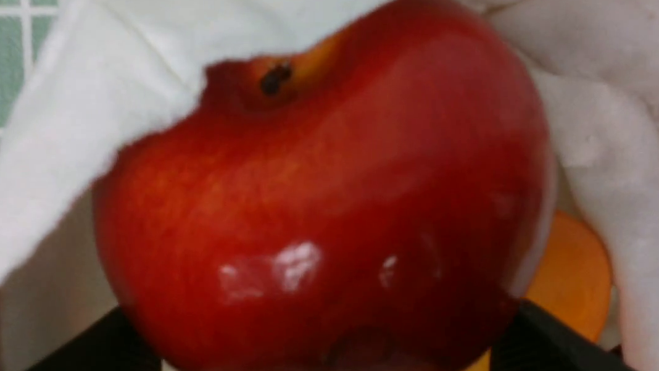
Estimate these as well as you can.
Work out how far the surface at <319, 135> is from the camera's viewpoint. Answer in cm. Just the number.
7.5
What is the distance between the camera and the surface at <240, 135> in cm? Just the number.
7.7
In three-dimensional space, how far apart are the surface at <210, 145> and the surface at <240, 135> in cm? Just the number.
0.4
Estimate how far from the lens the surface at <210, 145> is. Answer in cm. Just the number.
7.7
